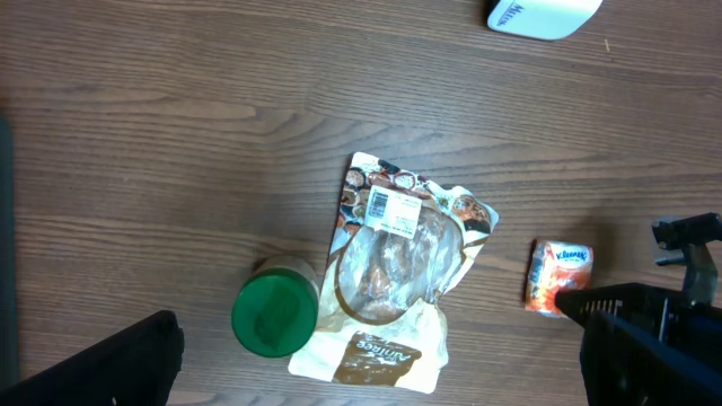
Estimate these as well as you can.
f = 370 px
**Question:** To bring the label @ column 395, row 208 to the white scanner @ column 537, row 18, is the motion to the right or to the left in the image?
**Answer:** Right

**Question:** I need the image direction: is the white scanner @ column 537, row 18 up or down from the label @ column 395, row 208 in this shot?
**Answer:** Up

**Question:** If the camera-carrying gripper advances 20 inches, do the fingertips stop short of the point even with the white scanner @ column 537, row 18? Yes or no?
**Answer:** No

